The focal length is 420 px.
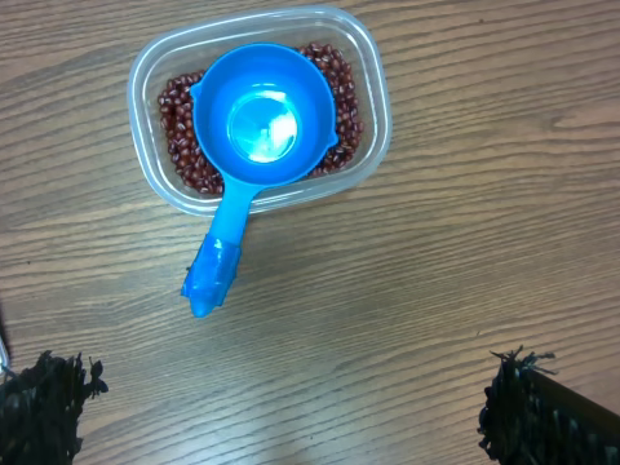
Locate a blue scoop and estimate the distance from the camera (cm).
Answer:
(256, 129), 29.7 cm

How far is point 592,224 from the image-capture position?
375mm

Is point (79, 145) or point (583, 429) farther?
point (79, 145)

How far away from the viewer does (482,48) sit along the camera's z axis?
34.8 cm

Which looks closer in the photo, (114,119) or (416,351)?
(114,119)

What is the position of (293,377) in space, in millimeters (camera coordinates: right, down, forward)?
(-14, 121, 349)

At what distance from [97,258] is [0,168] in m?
0.098

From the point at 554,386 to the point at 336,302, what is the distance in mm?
271

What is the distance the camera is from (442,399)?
370 mm

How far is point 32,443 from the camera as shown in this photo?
0.256 ft

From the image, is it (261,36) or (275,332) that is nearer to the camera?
(261,36)

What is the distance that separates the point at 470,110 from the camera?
1.152 ft

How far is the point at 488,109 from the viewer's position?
13.90 inches

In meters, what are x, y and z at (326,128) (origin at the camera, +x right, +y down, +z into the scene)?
(0.010, -0.065, 0.265)

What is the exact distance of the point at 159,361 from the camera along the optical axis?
332mm

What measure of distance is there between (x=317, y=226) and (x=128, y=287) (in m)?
0.157

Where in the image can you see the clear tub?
[379,91]

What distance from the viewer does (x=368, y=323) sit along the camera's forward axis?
0.354 meters

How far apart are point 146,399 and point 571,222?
390 mm
